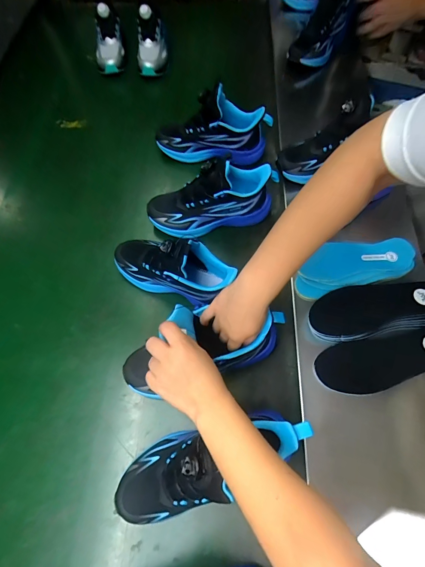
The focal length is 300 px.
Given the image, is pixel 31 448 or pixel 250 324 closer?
pixel 250 324

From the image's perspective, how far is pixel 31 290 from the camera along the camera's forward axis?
0.550 metres

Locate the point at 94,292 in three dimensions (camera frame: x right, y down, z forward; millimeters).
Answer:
(-219, 16, 552)

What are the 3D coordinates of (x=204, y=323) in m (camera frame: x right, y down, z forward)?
(-0.012, 0.058, 0.432)

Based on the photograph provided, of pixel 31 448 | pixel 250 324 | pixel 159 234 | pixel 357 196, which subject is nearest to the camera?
pixel 357 196

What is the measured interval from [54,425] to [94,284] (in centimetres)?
23.8

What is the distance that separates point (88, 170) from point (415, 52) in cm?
133.5

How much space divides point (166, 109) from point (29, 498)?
1069mm

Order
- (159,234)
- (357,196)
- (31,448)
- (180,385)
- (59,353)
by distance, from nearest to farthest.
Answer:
(357,196), (180,385), (31,448), (59,353), (159,234)

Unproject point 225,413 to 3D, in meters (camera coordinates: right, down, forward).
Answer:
(0.013, 0.131, 0.300)

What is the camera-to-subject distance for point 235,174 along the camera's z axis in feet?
1.831

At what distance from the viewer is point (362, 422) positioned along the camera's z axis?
45.3 cm

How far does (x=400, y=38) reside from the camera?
39.16 inches

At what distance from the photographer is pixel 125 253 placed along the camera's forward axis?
0.530 metres

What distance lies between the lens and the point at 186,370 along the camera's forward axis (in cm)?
32.4

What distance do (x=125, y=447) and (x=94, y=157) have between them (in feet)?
2.058

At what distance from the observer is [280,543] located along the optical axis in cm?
22.4

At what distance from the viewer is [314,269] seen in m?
0.508

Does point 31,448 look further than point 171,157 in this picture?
No

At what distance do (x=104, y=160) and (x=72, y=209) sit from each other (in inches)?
5.50

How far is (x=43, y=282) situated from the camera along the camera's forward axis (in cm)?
55.3

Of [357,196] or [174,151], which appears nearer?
[357,196]

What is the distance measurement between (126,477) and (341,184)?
0.431 meters
